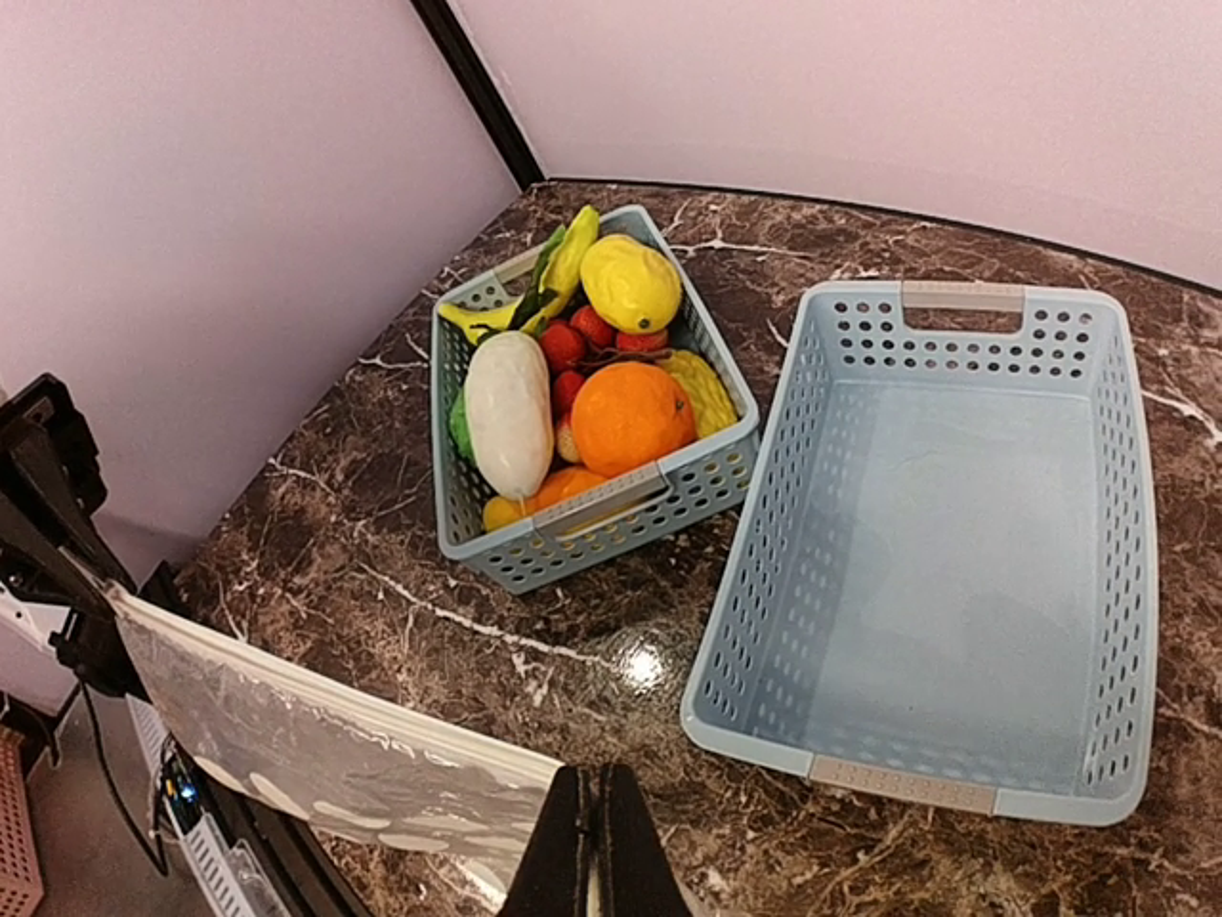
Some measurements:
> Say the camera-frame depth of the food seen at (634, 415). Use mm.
370 mm
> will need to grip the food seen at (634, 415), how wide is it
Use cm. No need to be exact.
7 cm
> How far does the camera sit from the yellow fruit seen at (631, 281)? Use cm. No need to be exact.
42 cm
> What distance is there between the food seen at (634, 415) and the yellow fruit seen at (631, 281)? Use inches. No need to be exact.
4 in
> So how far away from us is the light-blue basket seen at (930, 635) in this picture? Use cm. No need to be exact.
32 cm
